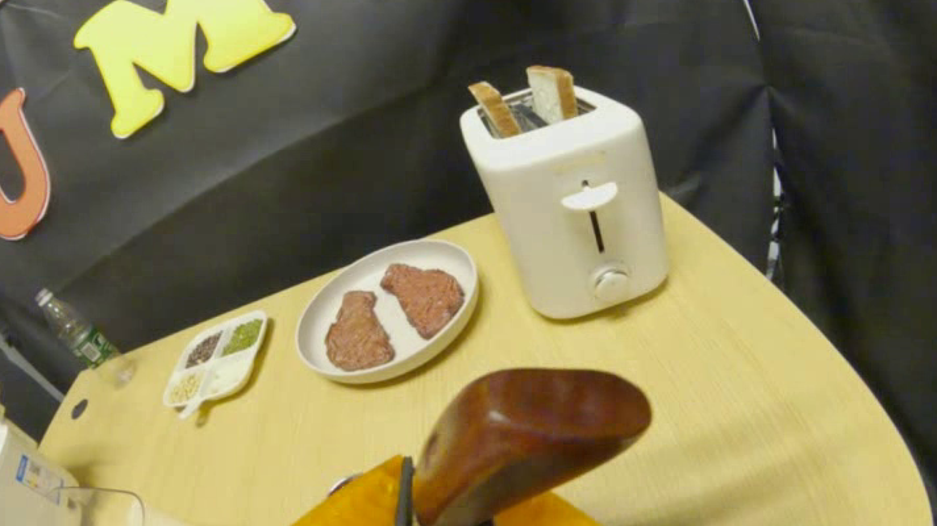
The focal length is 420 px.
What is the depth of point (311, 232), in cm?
66.0
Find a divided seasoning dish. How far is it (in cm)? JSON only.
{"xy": [220, 360], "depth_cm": 50.1}
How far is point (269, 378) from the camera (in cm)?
44.8
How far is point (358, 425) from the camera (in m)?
0.34
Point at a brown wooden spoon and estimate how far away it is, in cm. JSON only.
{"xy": [525, 425], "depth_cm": 6.6}
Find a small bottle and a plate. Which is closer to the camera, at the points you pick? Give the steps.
Small bottle: at (78, 329), depth ≈ 51.7 cm
Plate: at (453, 267), depth ≈ 46.1 cm
Comparison: 46.1 < 51.7
Closer: plate
